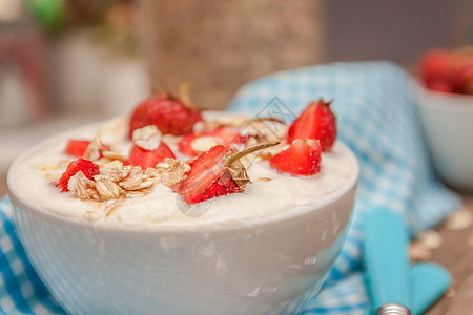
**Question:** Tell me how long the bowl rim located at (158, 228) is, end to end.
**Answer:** 119 millimeters

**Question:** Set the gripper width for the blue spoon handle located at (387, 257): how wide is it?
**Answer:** 20 millimeters

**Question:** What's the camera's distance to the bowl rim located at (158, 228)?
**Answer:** 263 millimeters

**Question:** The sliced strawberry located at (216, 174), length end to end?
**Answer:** 38 millimeters

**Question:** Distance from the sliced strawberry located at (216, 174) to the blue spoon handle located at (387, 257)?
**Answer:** 117 millimeters

